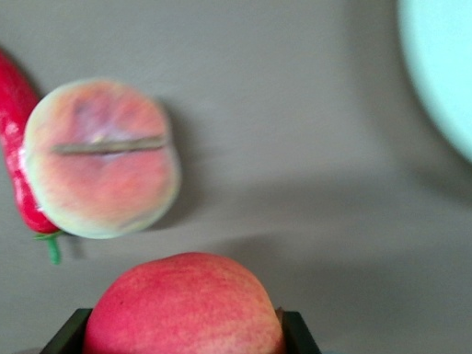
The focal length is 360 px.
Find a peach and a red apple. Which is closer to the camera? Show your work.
Peach: pixel (100, 161), depth ≈ 16.2 cm
Red apple: pixel (185, 337), depth ≈ 11.4 cm
Depths: 11.4 < 16.2
Closer to the camera: red apple
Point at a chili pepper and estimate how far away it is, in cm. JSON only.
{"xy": [11, 98], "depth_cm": 20.8}
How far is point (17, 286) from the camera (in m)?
0.241
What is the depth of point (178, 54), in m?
0.218
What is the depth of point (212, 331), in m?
0.116
